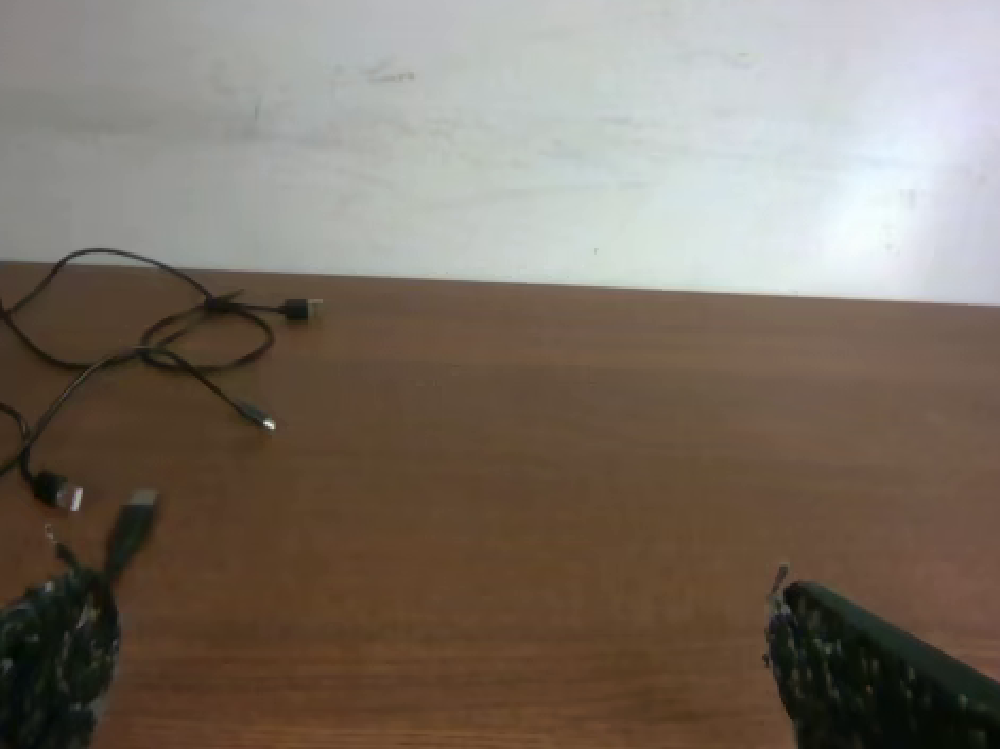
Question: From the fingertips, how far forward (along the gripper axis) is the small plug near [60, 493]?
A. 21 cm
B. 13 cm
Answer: A.

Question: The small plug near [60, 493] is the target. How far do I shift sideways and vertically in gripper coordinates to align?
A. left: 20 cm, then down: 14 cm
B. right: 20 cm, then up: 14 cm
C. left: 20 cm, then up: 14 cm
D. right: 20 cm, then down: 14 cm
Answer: A.

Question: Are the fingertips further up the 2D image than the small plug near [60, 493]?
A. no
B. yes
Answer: A.

